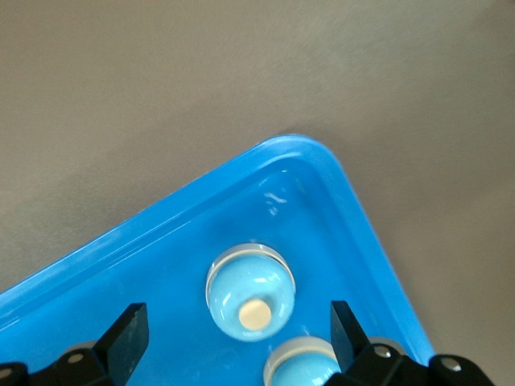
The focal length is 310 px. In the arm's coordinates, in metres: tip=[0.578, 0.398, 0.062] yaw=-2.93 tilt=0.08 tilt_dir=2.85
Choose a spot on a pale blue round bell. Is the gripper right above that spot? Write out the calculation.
Pale blue round bell: at (250, 292)
Going straight down, the gripper lands at: (238, 282)
Error right in the image ≈ 0.007 m
Error up in the image ≈ -0.005 m
Image right, in the arm's axes = (cos(yaw), sin(yaw)) = (cos(-2.93), sin(-2.93)) = (-0.978, -0.210)
Image up, in the arm's axes = (-sin(yaw), cos(yaw)) = (0.210, -0.978)
Move = error right · image right + error up · image up = 0.007 · (-0.978, -0.210) + (-0.005) · (0.210, -0.978) = (-0.008, 0.003) m
Goal = tip + move = (0.578, 0.398) + (-0.008, 0.003) = (0.570, 0.401) m
Length of the move = √((-0.008)² + 0.003²) = 0.009 m
Lined up (within 0.02 m)? 0.009 < 0.02, so yes
